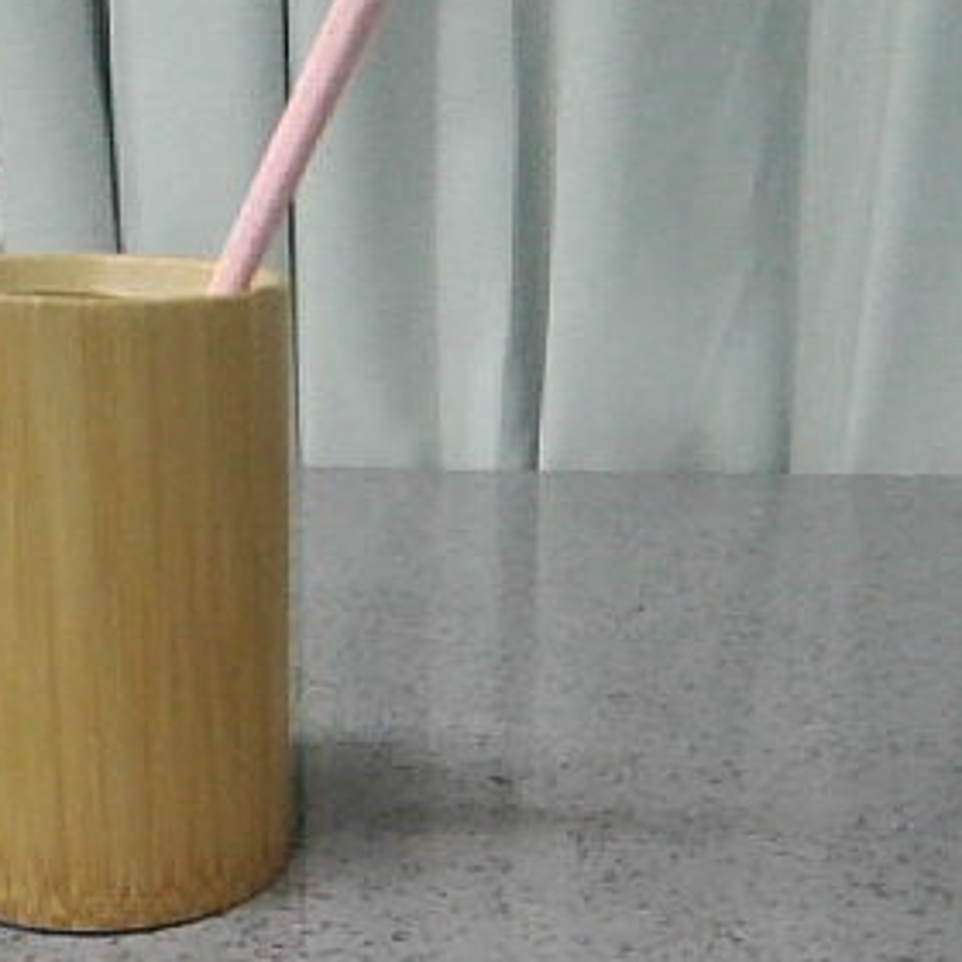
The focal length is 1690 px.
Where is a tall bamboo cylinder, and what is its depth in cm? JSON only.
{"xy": [91, 585], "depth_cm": 32.6}
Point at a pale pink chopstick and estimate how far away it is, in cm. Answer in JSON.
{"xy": [314, 118], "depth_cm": 31.7}
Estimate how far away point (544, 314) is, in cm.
74.3
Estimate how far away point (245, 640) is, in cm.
34.7
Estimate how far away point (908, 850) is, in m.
0.395
